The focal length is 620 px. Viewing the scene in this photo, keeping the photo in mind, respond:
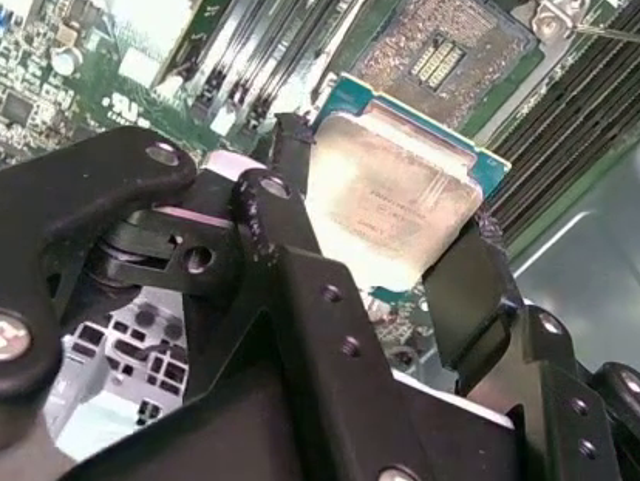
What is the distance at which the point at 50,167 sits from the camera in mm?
87

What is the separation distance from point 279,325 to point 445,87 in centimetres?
17.7

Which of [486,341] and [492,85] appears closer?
[486,341]

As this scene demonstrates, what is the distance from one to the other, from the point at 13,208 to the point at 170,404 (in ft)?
0.605

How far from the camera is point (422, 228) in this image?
0.147 meters

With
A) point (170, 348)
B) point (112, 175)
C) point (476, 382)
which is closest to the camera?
point (112, 175)

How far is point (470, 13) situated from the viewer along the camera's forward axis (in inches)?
8.63

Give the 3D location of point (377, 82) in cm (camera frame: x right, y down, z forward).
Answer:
(2.2, -6.1, 23.6)

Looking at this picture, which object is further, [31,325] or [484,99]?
[484,99]

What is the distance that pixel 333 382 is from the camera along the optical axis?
0.071 meters

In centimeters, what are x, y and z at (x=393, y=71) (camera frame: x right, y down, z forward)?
(2.8, -6.4, 23.3)

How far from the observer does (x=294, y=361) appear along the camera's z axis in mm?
76

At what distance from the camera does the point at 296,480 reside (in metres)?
0.066

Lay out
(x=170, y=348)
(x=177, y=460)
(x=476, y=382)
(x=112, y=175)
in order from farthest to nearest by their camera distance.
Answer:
1. (x=170, y=348)
2. (x=476, y=382)
3. (x=112, y=175)
4. (x=177, y=460)

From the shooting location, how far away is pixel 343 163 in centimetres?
13.8

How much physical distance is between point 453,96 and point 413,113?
11.2 cm

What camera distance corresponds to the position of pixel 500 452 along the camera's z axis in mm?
85

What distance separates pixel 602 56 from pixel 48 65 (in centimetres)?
21.5

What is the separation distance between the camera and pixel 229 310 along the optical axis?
109 millimetres

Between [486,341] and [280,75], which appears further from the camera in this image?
[280,75]

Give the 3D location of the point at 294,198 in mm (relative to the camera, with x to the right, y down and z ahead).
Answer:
(-5, -8, 112)

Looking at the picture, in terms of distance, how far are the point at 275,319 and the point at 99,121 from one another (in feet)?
0.667

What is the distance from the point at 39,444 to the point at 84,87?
0.215 m
